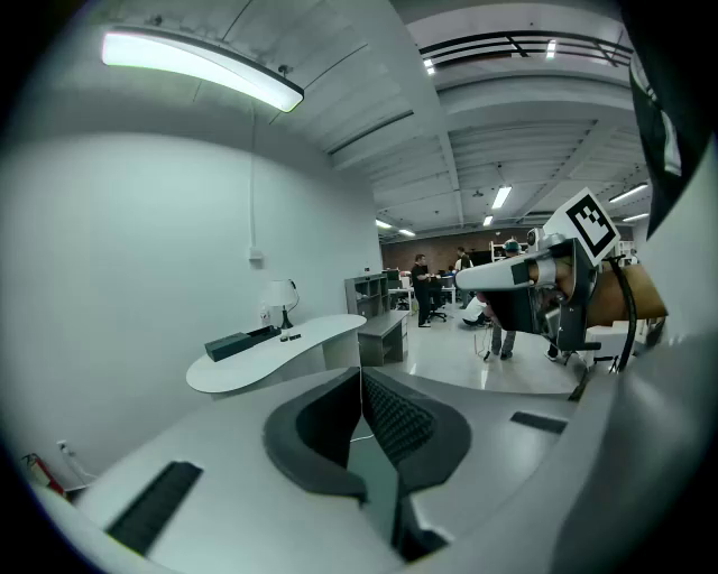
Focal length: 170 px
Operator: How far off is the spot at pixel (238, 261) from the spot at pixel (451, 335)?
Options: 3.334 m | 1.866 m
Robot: 3.334 m
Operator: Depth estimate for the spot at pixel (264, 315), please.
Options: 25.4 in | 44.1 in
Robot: 44.1 in
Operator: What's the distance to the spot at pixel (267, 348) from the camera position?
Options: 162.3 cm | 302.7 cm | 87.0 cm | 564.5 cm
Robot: 87.0 cm
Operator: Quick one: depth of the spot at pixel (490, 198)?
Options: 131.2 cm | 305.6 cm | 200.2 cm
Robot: 305.6 cm
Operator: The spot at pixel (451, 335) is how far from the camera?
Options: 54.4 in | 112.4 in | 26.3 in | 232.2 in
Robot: 112.4 in
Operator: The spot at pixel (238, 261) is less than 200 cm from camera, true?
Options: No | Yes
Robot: Yes
